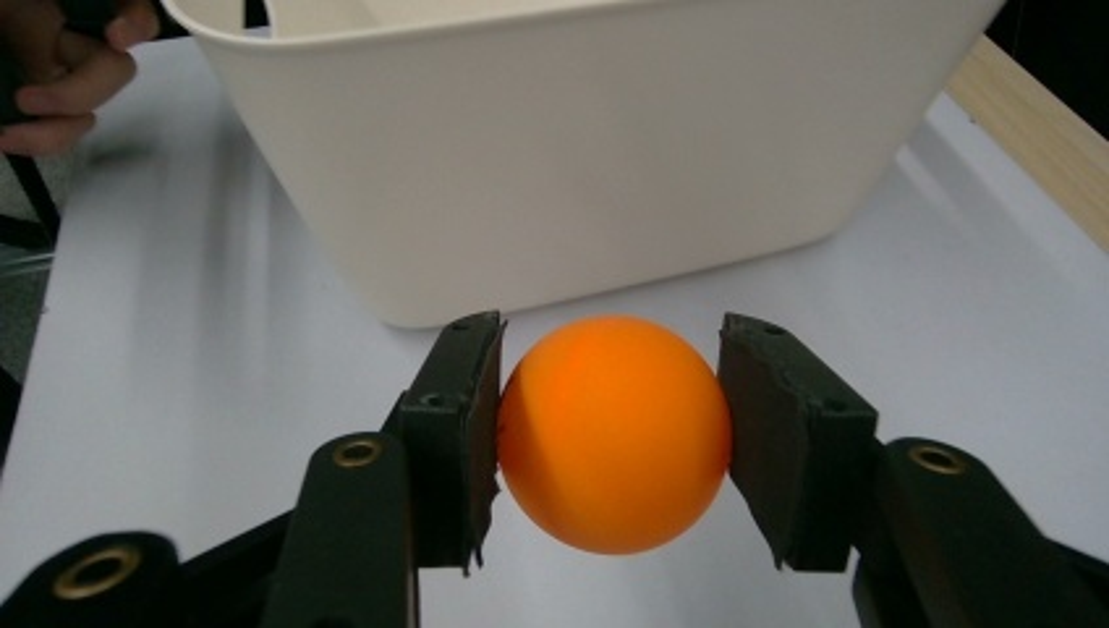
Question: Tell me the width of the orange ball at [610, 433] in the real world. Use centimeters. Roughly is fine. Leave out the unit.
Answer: 4

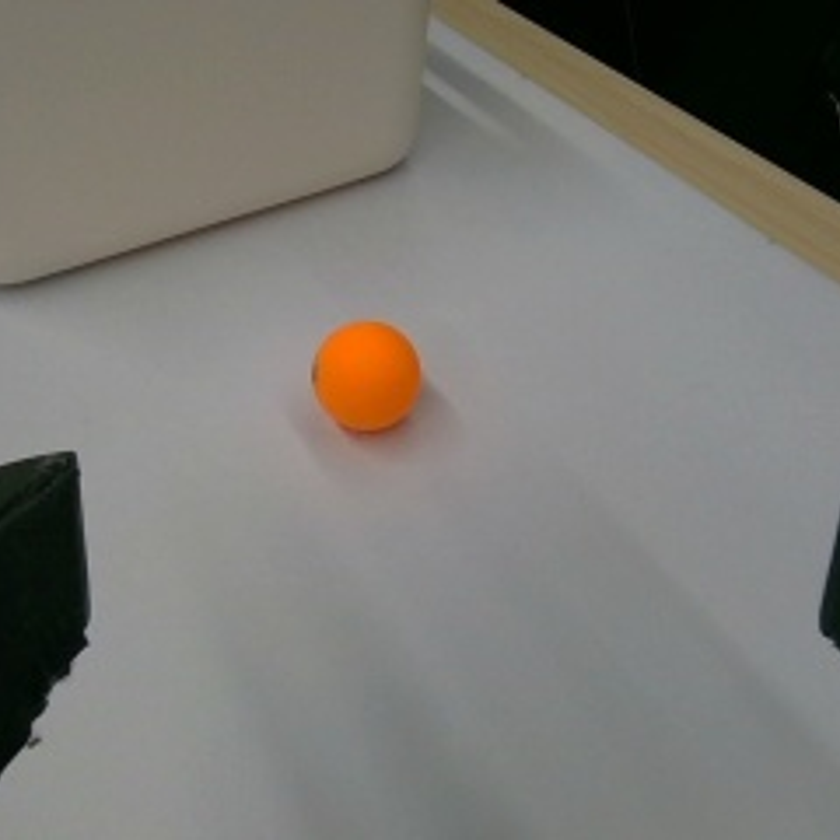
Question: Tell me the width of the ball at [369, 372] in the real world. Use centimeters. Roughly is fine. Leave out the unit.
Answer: 4

